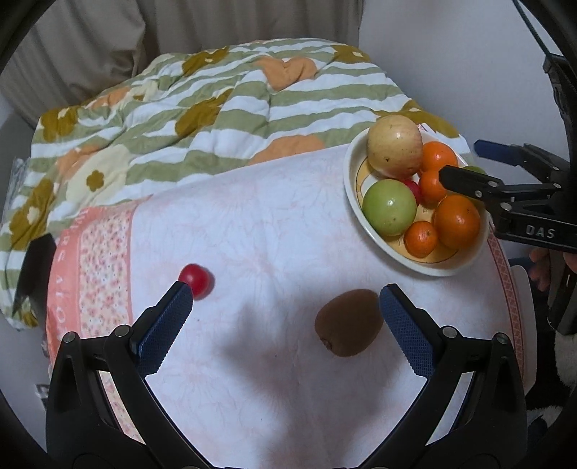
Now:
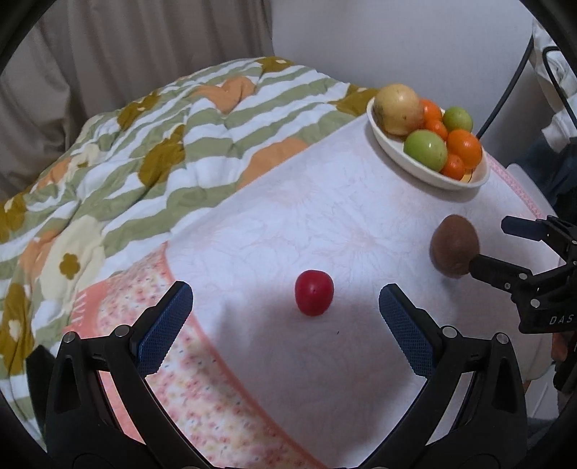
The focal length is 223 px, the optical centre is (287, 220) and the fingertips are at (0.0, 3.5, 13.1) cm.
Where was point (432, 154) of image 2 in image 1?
[384, 214]
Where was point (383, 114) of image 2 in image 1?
[369, 147]
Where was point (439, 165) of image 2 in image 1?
[389, 229]
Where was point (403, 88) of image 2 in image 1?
[399, 125]
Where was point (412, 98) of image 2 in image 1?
[406, 139]
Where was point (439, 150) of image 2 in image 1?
[395, 214]
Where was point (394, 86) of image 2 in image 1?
[392, 119]
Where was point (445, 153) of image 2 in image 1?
[405, 219]
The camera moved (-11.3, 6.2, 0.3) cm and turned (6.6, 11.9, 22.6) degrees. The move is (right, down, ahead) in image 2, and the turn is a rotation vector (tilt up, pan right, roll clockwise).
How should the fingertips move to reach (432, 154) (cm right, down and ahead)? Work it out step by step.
In image 1: (384, 214)
Lens distortion: too large to triangulate
Estimated depth ≈ 19.3 cm
Right of the camera ≈ 15.5 cm
Down from the camera ≈ -7.1 cm
From the fingertips = (right, down, depth) - fingertips = (15.5, -7.1, 19.3) - (0.0, 3.5, 13.1) = (15.5, -10.6, 6.2) cm
Between the fingers? no
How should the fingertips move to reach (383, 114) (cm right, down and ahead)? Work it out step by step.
In image 1: (369, 147)
Lens distortion: too large to triangulate
Estimated depth ≈ 24.1 cm
Right of the camera ≈ 12.3 cm
Down from the camera ≈ -13.5 cm
From the fingertips = (right, down, depth) - fingertips = (12.3, -13.5, 24.1) - (0.0, 3.5, 13.1) = (12.3, -17.0, 11.0) cm
Between the fingers? no
